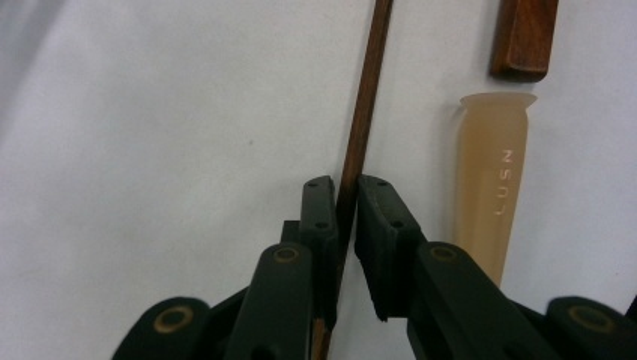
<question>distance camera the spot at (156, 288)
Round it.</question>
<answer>11 cm, roughly.</answer>
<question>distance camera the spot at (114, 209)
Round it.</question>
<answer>11 cm, roughly.</answer>
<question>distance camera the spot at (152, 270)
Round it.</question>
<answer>11 cm, roughly.</answer>
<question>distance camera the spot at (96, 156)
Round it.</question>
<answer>11 cm, roughly.</answer>
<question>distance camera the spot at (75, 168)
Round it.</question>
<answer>11 cm, roughly.</answer>
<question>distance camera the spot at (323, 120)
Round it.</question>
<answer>11 cm, roughly.</answer>
